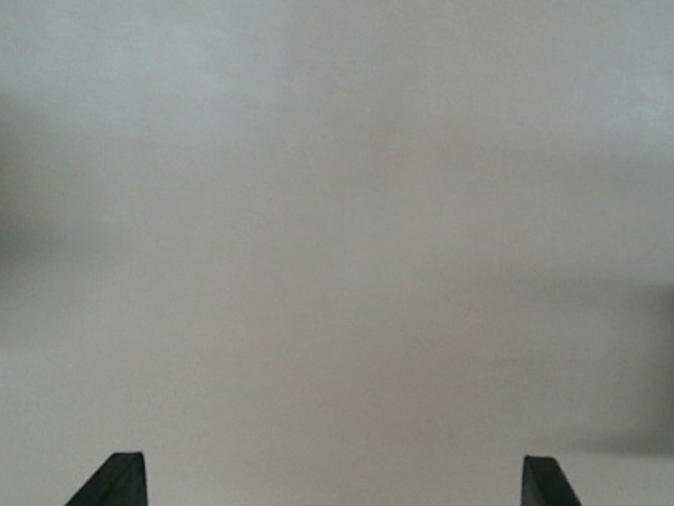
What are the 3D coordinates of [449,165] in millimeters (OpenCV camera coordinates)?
(93, -73, 528)

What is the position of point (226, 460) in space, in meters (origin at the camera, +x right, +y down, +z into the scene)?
(-0.103, 0.195, 0.604)

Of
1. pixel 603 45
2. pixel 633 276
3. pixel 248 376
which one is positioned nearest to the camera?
pixel 603 45

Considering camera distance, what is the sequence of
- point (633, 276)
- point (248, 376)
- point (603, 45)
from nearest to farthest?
point (603, 45) → point (633, 276) → point (248, 376)

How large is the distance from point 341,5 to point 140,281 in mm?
289

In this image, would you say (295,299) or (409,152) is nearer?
(409,152)

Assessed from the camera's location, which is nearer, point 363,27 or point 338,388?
point 363,27

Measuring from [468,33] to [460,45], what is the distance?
0.036 ft

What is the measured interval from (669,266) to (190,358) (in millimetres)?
429

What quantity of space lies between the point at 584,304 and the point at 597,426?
0.119m

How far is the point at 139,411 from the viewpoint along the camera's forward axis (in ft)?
1.967

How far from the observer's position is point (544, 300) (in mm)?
547

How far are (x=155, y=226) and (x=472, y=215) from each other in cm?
27.1

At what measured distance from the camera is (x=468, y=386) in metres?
0.570

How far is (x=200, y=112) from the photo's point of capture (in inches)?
21.05

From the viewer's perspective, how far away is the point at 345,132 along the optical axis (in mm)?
529

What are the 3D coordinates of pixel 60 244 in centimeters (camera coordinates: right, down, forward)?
(-24.1, -0.7, 57.0)

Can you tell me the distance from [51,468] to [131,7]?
42.8cm

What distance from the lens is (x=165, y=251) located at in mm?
563

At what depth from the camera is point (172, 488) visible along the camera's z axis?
61.5 cm

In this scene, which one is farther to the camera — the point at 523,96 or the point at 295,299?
the point at 295,299

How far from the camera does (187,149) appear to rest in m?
0.542

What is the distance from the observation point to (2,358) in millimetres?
598
